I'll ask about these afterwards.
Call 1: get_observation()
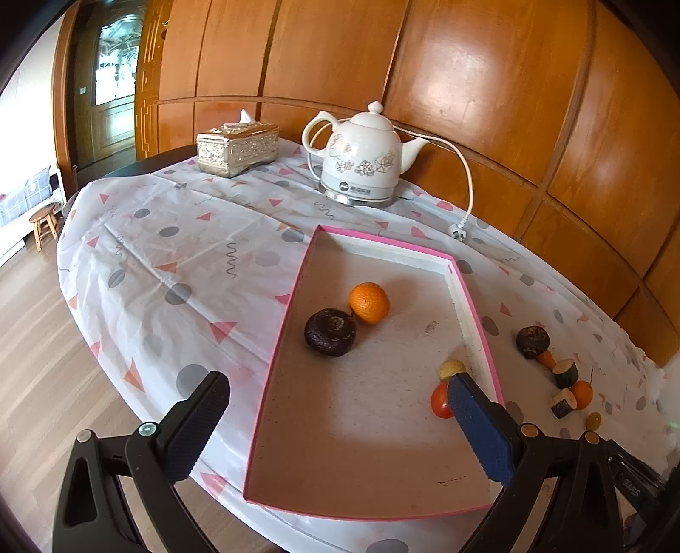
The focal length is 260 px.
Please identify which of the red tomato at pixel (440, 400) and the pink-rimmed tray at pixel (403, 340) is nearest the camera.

red tomato

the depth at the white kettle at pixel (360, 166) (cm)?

40.1

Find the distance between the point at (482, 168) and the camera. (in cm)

42.9

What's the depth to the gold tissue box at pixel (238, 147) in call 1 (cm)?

44.5

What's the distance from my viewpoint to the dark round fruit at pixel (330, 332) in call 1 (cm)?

20.5

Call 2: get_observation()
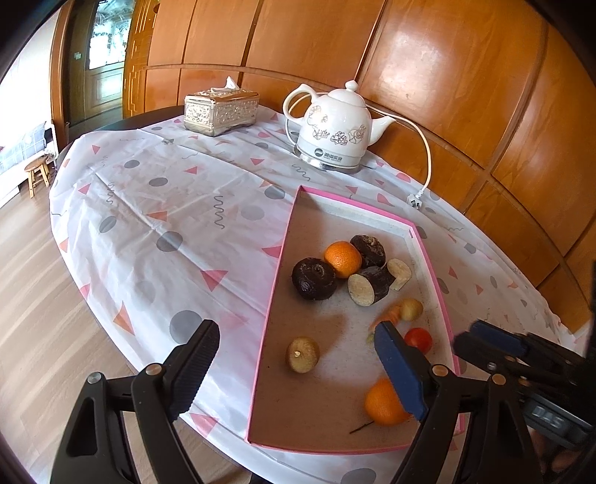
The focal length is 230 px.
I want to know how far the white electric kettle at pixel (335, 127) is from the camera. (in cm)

37.1

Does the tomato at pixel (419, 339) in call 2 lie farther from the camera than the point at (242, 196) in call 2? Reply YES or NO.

NO

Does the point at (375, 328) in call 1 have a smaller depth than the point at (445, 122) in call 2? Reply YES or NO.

YES

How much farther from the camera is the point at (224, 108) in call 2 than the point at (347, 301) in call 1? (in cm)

14.8

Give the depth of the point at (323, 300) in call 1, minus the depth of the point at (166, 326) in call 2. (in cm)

9.5

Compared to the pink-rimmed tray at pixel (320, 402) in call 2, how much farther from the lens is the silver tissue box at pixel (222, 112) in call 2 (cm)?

26.7

